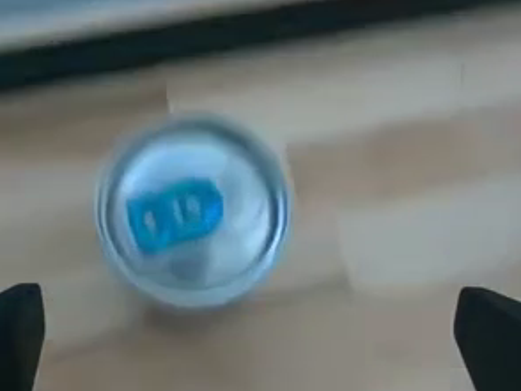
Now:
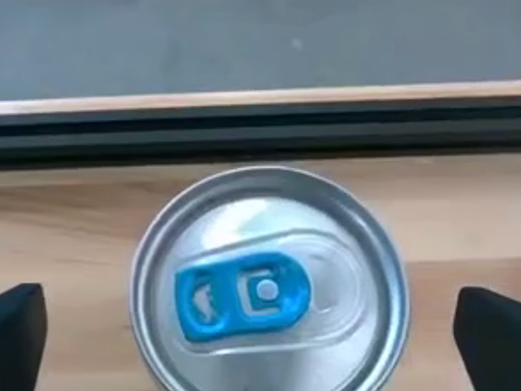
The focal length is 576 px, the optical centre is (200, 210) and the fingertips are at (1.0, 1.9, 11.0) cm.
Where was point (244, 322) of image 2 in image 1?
[181, 233]
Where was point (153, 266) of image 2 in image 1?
[109, 208]
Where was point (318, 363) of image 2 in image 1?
[234, 247]
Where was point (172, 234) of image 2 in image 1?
[118, 181]
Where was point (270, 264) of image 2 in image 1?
[193, 190]
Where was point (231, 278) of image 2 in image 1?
[167, 205]
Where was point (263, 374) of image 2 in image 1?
[198, 263]
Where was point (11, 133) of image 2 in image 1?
out of view
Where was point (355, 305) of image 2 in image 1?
[254, 206]
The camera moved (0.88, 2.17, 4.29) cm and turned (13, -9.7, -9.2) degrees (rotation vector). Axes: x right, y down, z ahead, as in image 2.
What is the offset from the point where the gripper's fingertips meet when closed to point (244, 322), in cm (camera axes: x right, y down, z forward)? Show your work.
Same point in image 1: (181, 233)
Lens distortion: small
Corrected for the turn = (181, 233) rotated by (-13, 9.7, 9.2) degrees = (266, 372)
Disparity in y = 372 - 322 = 50 px
Pixels from centre = 372 - 210 = 162 px
Depth = (focal length * move down - pixels from centre * move ahead) / disparity = (576 * 2.17 - 162 * 4.29) / 50 = (1249.92 - 694.98) / 50 = 554.94 / 50 = 11.1 cm
Right of the camera = (x - centre x) * depth / focal length = (244 - 200) * 11.1 / 576 = 0.8 cm
Down from the camera = (y - centre y) * depth / focal length = (322 - 210) * 11.1 / 576 = 2.2 cm
From the fingertips = (right, down, depth) - fingertips = (0.8, 2.2, 11.1) - (1.0, 1.9, 11.0) = (-0.2, 0.3, 0.1) cm
If I closed now, would that point be between the fingertips? yes
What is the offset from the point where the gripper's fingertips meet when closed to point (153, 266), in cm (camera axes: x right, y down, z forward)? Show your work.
Same point in image 1: (109, 208)
Lens distortion: small
Corrected for the turn = (109, 208) rotated by (-13, 9.7, 9.2) degrees = (197, 333)
Disparity in y = 333 - 266 = 67 px
Pixels from centre = 333 - 210 = 123 px
Depth = (focal length * move down - pixels from centre * move ahead) / disparity = (576 * 2.17 - 123 * 4.29) / 67 = (1249.92 - 527.67) / 67 = 722.25 / 67 = 10.8 cm
Right of the camera = (x - centre x) * depth / focal length = (153 - 200) * 10.8 / 576 = -0.9 cm
Down from the camera = (y - centre y) * depth / focal length = (266 - 210) * 10.8 / 576 = 1.1 cm
From the fingertips = (right, down, depth) - fingertips = (-0.9, 1.1, 10.8) - (1.0, 1.9, 11.0) = (-1.9, -0.8, -0.2) cm
If I closed now, would that point be between the fingertips? yes
